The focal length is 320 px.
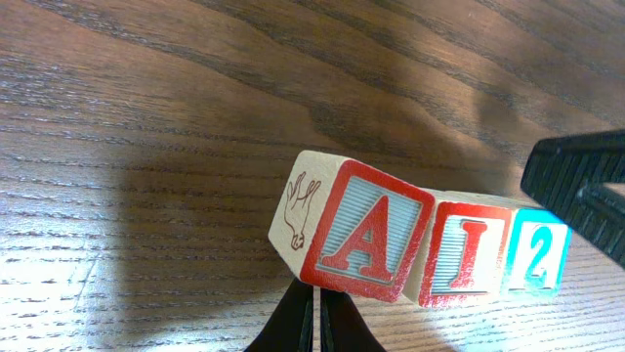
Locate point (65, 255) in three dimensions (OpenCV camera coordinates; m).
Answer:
(-0.063, 0.020, 0.079)

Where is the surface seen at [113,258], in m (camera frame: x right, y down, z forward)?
(-0.053, 0.022, 0.083)

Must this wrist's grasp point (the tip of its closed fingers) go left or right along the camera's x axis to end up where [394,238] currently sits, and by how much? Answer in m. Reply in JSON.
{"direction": "right", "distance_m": 0.020}

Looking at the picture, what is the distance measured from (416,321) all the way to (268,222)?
7.6 cm

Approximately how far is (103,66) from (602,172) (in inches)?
5.10

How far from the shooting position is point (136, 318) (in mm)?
87

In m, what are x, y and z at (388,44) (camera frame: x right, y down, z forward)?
(0.024, -0.043, 0.104)

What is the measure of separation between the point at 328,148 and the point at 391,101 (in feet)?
0.09

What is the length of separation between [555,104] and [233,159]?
0.14 m

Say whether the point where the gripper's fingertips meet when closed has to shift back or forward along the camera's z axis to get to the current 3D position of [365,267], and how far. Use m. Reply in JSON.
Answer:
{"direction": "back", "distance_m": 0.020}

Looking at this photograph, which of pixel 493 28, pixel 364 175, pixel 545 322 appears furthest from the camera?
pixel 545 322

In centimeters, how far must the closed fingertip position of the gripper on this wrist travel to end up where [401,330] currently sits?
5.3

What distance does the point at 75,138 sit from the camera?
0.250 ft

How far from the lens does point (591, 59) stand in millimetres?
143

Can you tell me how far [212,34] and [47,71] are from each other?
0.04 metres

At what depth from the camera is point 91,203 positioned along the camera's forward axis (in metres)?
0.08

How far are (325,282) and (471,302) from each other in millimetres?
49

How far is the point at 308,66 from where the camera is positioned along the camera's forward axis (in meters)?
0.10

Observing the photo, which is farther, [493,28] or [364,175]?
[493,28]

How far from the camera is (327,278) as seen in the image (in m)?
0.07

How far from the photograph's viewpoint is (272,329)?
6.2cm

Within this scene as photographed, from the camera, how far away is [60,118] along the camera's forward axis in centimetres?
7.5

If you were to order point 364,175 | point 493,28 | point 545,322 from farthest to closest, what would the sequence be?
1. point 545,322
2. point 493,28
3. point 364,175

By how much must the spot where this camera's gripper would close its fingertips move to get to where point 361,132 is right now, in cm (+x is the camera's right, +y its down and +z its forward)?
(1.6, -4.8, 1.0)

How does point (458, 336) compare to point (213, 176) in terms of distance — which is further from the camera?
point (458, 336)

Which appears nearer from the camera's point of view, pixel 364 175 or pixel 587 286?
pixel 364 175

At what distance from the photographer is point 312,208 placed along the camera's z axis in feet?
0.24
